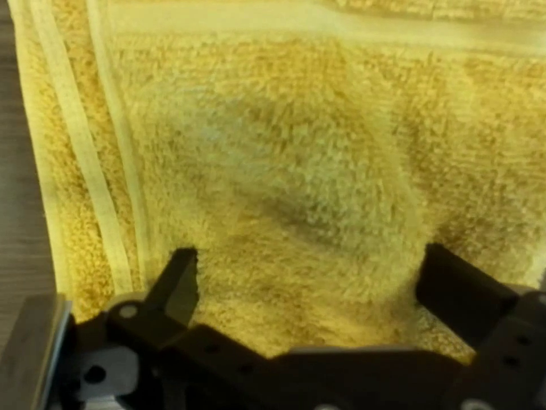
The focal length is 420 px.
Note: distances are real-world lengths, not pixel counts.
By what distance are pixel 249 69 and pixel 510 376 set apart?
4.07 inches

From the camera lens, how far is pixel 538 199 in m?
0.150

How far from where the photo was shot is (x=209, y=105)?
133mm

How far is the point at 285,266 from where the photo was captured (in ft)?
0.497

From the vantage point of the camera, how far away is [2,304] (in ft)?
0.520

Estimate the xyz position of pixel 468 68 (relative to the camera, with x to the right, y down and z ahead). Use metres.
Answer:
(0.063, -0.044, 0.139)

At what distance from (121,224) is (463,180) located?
11.8 centimetres

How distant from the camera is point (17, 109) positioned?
0.443 ft

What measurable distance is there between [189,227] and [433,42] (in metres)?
0.100

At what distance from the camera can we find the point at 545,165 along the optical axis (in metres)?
0.147

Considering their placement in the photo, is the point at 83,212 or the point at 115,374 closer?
the point at 115,374

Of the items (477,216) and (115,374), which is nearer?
(115,374)

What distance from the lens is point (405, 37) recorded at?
0.444 feet

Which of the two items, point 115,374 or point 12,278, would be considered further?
point 12,278

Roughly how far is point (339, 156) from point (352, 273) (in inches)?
1.70

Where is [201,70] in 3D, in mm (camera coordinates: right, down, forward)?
(-23, -42, 130)

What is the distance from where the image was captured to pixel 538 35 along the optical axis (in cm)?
13.8

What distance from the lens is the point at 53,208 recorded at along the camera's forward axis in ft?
0.455

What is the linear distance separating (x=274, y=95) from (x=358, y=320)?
0.089 metres

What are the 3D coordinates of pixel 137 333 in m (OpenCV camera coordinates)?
(-0.033, 0.031, 0.098)

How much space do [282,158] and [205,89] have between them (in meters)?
0.034
